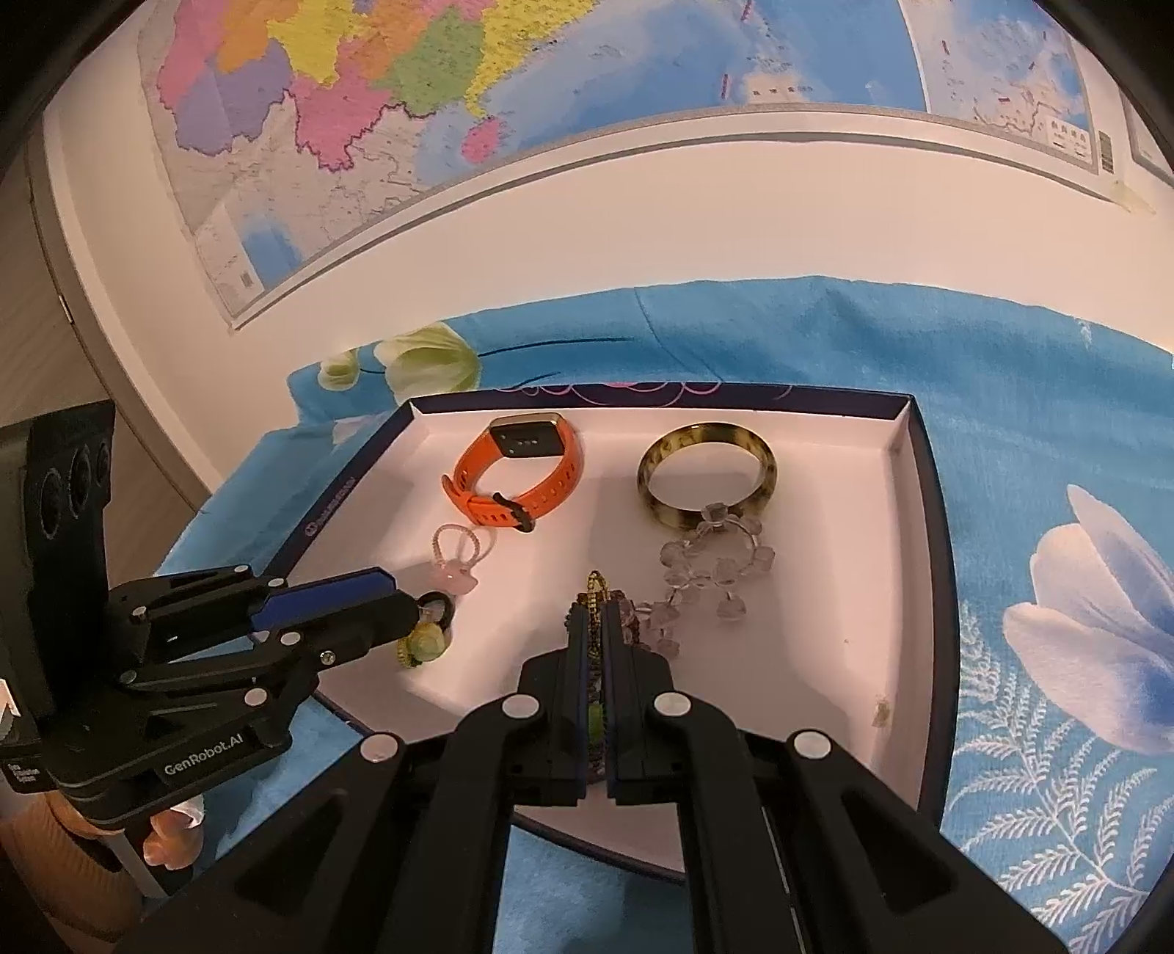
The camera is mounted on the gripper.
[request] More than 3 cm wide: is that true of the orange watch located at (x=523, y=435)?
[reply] Yes.
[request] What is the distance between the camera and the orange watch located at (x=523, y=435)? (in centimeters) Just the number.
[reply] 23.2
